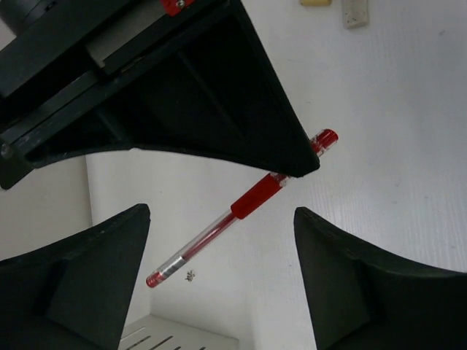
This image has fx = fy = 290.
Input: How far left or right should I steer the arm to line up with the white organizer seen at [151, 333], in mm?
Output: left by 113 mm
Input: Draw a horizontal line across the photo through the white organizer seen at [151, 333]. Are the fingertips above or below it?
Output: above
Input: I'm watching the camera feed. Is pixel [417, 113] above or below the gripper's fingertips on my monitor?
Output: above
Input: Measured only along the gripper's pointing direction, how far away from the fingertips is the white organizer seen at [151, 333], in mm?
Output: 8 mm
